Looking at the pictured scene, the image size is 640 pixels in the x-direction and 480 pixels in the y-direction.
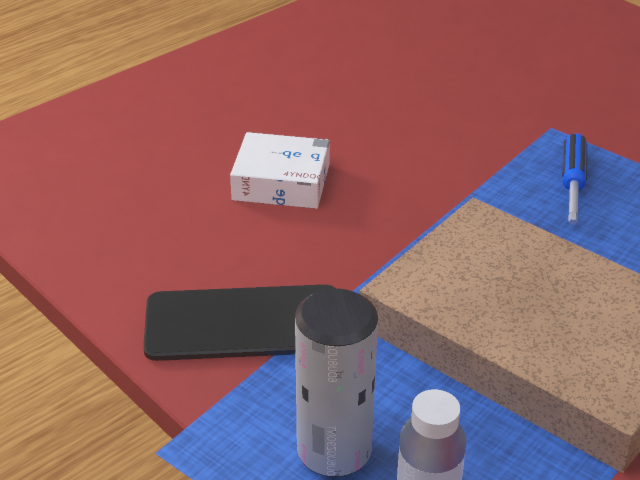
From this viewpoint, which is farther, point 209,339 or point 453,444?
point 209,339

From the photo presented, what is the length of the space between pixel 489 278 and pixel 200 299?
0.762ft

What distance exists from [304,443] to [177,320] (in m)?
0.177

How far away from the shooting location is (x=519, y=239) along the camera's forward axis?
94.1 cm

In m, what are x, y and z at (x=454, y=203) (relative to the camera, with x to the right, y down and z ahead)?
(0.122, -0.033, 1.045)

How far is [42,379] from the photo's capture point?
6.726 ft

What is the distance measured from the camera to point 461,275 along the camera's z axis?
0.906 metres

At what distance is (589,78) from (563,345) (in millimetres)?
461

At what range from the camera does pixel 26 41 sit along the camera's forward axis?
300.7 cm

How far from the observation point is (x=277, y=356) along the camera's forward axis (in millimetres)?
890

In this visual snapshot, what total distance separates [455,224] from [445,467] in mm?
280

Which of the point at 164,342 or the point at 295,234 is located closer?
the point at 164,342

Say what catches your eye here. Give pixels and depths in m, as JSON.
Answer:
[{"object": "screwdriver", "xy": [574, 170], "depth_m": 1.049}, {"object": "phone", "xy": [223, 322], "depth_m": 0.907}]

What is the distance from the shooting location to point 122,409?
1.994 m

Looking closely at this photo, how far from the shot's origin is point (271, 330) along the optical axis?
2.954ft

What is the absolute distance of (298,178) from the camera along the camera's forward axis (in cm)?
102.4

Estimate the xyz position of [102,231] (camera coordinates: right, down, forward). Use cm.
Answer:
(-19.2, -0.7, 101.1)
